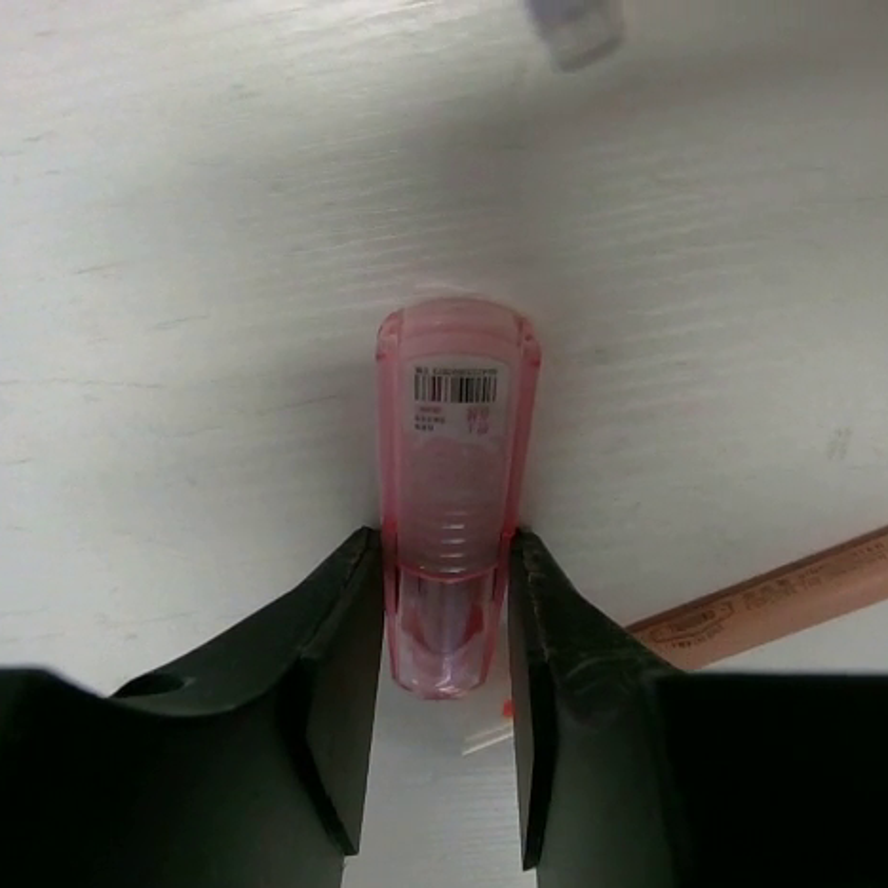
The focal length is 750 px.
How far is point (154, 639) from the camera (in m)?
0.165
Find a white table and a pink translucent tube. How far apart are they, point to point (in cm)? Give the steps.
White table: at (111, 286), depth ≈ 12.7 cm
Pink translucent tube: at (457, 455), depth ≈ 12.8 cm
Difference across the image ≈ 6.6 cm
Depth difference = 12.8 - 12.7 = 0.1 cm
Total distance = √(difference across the image² + depth difference²) = √(6.6² + 0.1²) = 6.6 cm
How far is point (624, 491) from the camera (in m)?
0.144
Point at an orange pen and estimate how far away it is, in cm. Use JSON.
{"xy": [830, 579], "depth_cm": 15.2}
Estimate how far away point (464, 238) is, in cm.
12.2
